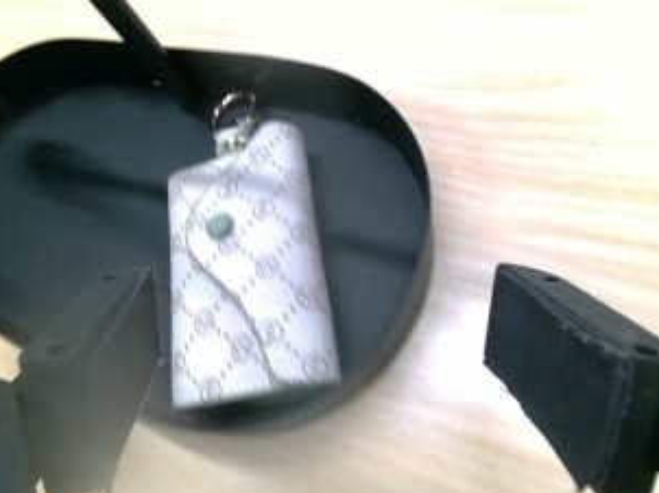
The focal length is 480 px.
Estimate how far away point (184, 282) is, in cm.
18.1
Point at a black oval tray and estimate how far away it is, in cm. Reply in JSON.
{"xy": [415, 273], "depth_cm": 14.8}
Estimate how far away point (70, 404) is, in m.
0.067
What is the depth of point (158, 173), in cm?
23.8
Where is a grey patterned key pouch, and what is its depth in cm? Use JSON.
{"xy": [249, 273], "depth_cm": 16.8}
